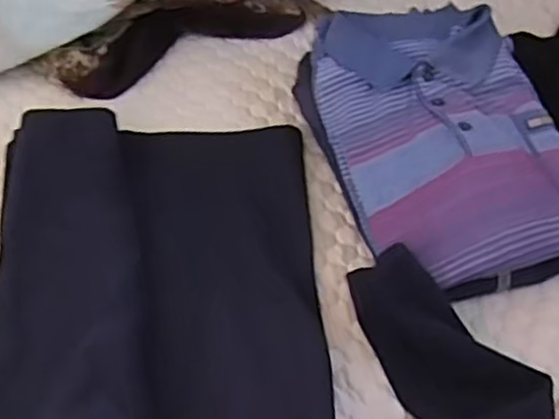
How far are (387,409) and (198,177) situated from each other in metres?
0.290

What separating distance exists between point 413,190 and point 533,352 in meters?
0.186

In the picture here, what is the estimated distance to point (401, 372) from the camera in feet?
2.015

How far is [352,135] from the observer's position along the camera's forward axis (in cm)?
70.8

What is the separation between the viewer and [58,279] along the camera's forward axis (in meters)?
0.637

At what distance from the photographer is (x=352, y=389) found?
623 mm

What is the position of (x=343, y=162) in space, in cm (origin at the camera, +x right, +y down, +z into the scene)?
(6.4, -4.7, 69.8)

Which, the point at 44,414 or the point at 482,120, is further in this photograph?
the point at 482,120

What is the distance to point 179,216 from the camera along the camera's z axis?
0.691 metres

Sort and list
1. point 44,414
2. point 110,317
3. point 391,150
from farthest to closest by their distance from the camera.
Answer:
point 391,150, point 110,317, point 44,414

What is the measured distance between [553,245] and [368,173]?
0.186 meters

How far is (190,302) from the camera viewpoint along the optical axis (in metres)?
0.642

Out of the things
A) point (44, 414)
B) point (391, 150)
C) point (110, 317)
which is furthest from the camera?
point (391, 150)

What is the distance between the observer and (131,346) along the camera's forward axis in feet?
2.002

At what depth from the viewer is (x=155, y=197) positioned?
0.699 meters

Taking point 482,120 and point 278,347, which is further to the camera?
point 482,120

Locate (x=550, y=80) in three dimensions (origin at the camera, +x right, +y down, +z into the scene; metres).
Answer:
(0.338, -0.161, 0.867)

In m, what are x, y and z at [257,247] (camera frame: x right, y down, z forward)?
(-0.021, 0.037, 0.671)

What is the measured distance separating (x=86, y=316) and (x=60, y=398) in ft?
0.255

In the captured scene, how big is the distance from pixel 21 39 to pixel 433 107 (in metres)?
0.452

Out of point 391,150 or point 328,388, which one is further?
point 391,150

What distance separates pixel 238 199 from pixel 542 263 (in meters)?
0.299

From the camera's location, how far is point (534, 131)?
69.8 cm
